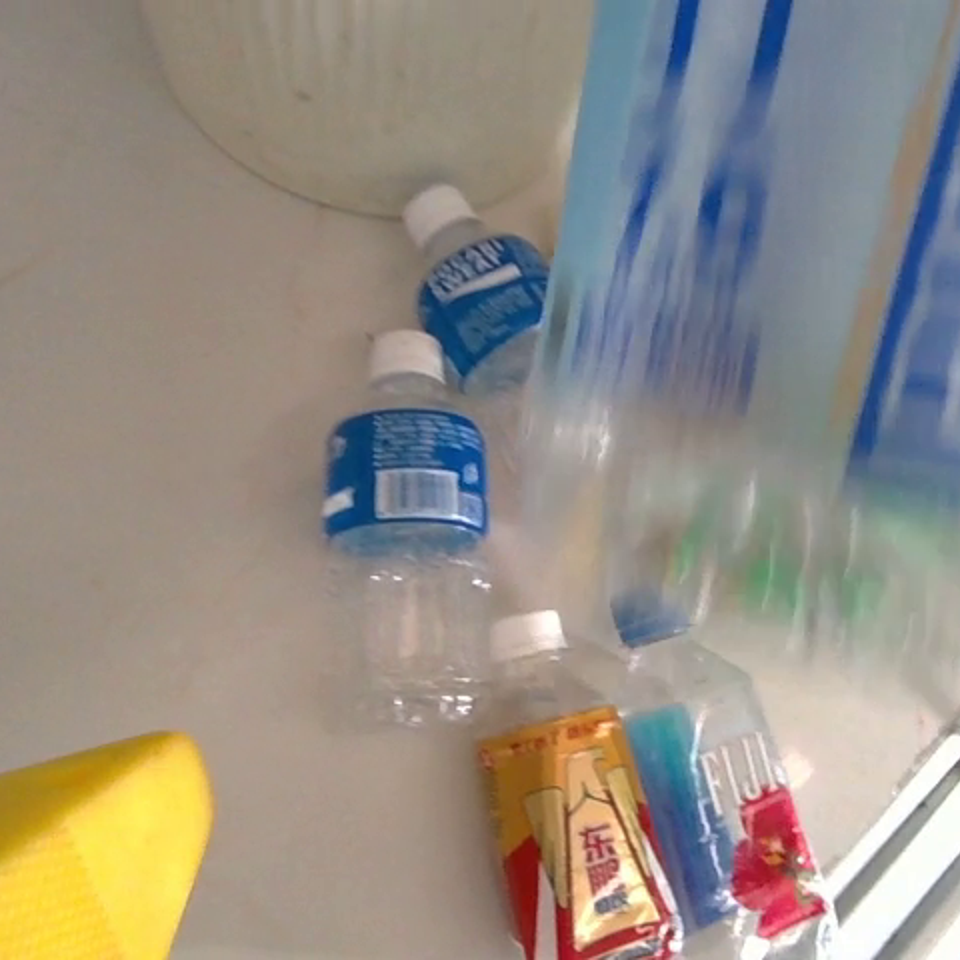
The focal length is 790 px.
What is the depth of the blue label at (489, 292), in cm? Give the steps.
Actual span ≈ 5.8 cm
Opposite edges: (436, 337), (537, 253)
Span in pixels = sqrt((537 - 436)^2 + (337 - 253)^2) = 131 px
Distance from the camera = focal length * actual span / span in pixels = 790 * 5.8 / 131 = 35.0 cm
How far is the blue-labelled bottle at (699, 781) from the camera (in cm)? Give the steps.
Actual span ≈ 5.5 cm
Opposite edges: (649, 797), (779, 758)
Span in pixels = sqrt((779 - 649)^2 + (797 - 758)^2) = 136 px
Distance from the camera = focal length * actual span / span in pixels = 790 * 5.5 / 136 = 31.9 cm
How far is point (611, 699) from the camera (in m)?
0.35
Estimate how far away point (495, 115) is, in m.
0.34
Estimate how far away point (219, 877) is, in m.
0.28
